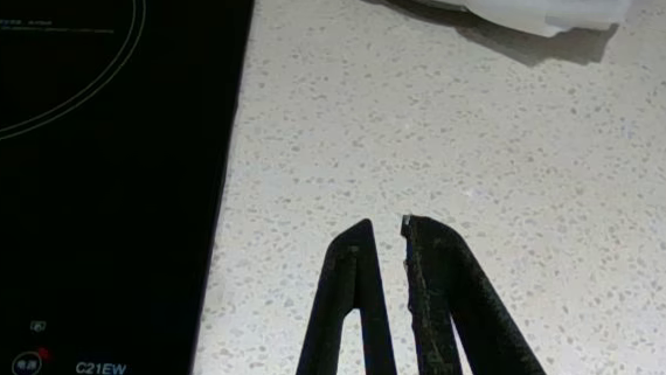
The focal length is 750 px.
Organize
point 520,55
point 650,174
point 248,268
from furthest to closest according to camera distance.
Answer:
point 520,55
point 650,174
point 248,268

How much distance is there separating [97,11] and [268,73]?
0.112m

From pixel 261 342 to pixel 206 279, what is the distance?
42mm

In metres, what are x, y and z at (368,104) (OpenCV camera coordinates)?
(0.020, -0.044, 0.421)

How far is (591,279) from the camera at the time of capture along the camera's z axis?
0.353 m

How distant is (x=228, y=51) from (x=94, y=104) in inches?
3.17

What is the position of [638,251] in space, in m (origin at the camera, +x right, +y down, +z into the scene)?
(0.148, 0.031, 0.363)

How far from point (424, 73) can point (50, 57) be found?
21.0cm

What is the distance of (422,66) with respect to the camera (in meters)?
0.439

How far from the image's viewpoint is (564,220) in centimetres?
37.4

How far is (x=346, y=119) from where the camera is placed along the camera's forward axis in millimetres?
413

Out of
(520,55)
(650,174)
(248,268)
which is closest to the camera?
(248,268)

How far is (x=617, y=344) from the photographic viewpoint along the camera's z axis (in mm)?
332

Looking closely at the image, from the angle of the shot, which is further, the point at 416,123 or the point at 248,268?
the point at 416,123

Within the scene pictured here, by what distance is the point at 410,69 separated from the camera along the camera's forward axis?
43.8cm

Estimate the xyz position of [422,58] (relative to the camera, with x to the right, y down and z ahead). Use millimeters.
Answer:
(52, -73, 443)

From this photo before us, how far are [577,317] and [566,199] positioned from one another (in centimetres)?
6.8

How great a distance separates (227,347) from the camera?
330mm

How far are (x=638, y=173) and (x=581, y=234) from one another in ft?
0.176

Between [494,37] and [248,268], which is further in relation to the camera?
[494,37]

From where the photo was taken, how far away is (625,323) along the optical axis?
0.339m

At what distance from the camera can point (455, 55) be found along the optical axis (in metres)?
0.445
